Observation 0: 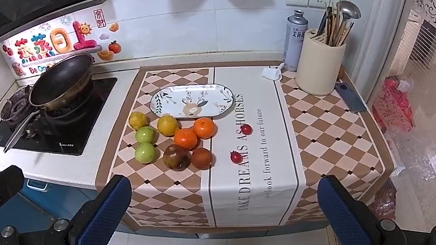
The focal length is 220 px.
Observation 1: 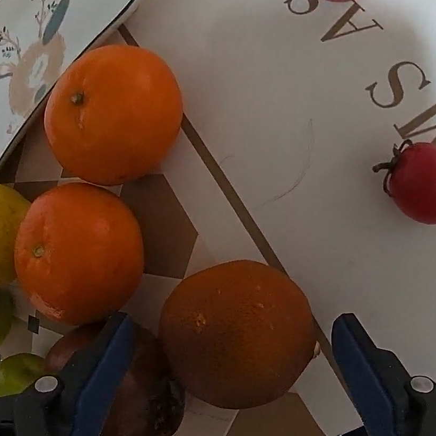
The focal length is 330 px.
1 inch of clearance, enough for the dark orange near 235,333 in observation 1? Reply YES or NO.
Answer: NO
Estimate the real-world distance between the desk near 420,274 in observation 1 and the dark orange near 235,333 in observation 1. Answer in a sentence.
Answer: The distance separating the desk near 420,274 in observation 1 and the dark orange near 235,333 in observation 1 is roughly 3.2 inches.
